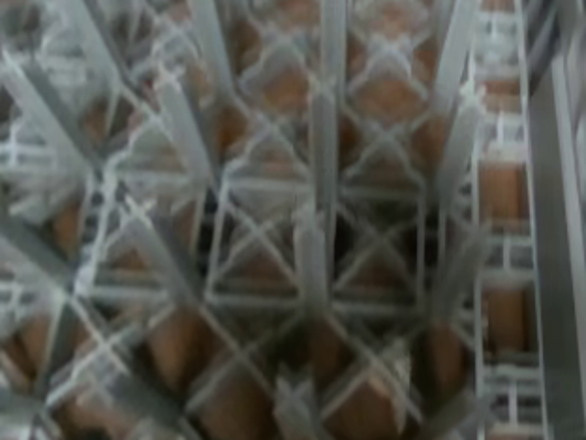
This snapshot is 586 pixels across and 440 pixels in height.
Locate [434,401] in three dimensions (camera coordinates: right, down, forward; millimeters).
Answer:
(60, 77, 252)

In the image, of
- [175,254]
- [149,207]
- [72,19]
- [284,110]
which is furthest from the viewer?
[284,110]

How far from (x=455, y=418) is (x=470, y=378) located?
24 millimetres

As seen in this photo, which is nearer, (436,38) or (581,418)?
(581,418)

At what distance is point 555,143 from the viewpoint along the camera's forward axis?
9.96 inches

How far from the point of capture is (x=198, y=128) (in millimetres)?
241

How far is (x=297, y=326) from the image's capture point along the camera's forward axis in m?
0.265

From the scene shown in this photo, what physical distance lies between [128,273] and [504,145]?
0.184m

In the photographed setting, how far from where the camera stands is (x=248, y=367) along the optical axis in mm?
255

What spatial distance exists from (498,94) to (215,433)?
21.4 centimetres

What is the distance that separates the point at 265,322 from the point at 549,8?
0.206 metres

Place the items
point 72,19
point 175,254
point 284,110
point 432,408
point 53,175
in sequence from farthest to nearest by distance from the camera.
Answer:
point 284,110 → point 53,175 → point 72,19 → point 432,408 → point 175,254

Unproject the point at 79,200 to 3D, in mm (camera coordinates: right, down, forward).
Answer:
(-96, -9, 299)

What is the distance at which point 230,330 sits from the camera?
263mm

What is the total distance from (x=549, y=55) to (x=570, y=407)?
0.556 ft

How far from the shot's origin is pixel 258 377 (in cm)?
25.4

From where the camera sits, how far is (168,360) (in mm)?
267

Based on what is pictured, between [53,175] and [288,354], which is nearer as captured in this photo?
[288,354]

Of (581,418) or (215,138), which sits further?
(215,138)

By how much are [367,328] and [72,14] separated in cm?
18.1

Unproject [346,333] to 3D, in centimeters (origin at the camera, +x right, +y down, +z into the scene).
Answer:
(2.3, 4.8, 25.6)

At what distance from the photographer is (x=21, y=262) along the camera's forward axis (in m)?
0.237

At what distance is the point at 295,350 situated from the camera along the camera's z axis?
10.36 inches
